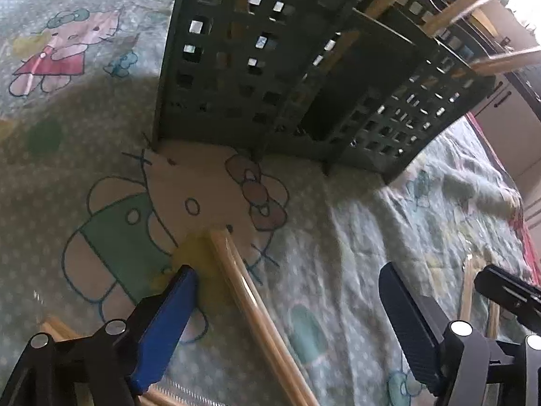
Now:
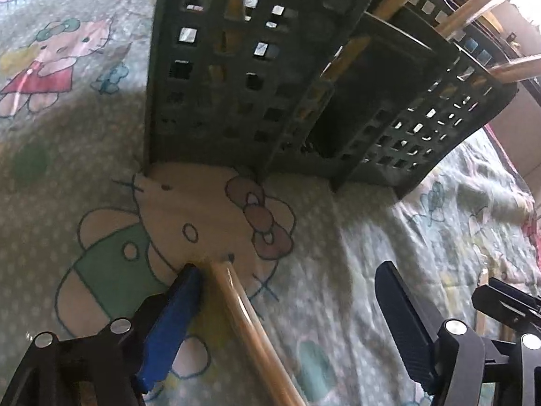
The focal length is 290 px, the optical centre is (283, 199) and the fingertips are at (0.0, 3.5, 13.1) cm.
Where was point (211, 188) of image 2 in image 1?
[212, 165]
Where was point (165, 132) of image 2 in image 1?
[173, 113]
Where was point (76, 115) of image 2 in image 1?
[89, 94]
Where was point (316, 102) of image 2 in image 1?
[310, 87]
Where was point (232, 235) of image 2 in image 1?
[231, 208]
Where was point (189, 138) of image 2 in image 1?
[195, 119]
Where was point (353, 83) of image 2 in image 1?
[343, 74]
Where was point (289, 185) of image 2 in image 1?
[284, 166]
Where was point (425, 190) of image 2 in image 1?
[411, 177]
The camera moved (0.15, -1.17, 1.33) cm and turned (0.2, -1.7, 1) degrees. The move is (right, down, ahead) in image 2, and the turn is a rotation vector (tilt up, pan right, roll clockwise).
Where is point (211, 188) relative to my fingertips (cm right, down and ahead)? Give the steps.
Match in image 1: (212, 165)
Lens distortion: small
Corrected for the turn = (212, 165) rotated by (-0.2, 1.7, -1) degrees = (221, 167)
Shift in y = 167 - 188 = -21 px
Pixels from centre = 167 - 199 = -32 px
Depth = (focal length * move down - pixels from centre * move ahead) / shift = (290 * (-1.17) - (-32) * 1.33) / (-21) = (-339.3 - (-42.56)) / (-21) = -296.74 / (-21) = 14.1 cm
Right of the camera = (x - centre x) * depth / focal length = (211 - 283) * 14.1 / 290 = -3.5 cm
Down from the camera = (y - centre y) * depth / focal length = (188 - 199) * 14.1 / 290 = -0.5 cm
Offset = (right, down, depth) - fingertips = (-3.5, -0.5, 14.1) - (0.0, 3.5, 13.1) = (-3.5, -4.0, 1.0) cm
Between the fingers? no
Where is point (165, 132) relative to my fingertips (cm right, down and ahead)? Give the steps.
Match in image 1: (173, 113)
Lens distortion: significant, but it mostly cancels in the depth
Corrected for the turn = (173, 113) rotated by (-0.2, 1.7, -1) degrees = (181, 117)
Shift in x = 181 - 165 = 16 px
Pixels from centre = 181 - 283 = -102 px
Depth = (focal length * move right - pixels from centre * move ahead) / shift = (290 * 0.15 - (-102) * 1.33) / 16 = (43.5 - (-135.66)) / 16 = 179.16 / 16 = 11.2 cm
Right of the camera ≈ -4.9 cm
Down from the camera ≈ -2.8 cm
Offset = (right, down, depth) - fingertips = (-4.9, -2.8, 11.2) - (0.0, 3.5, 13.1) = (-4.9, -6.3, -1.9) cm
Between the fingers? no
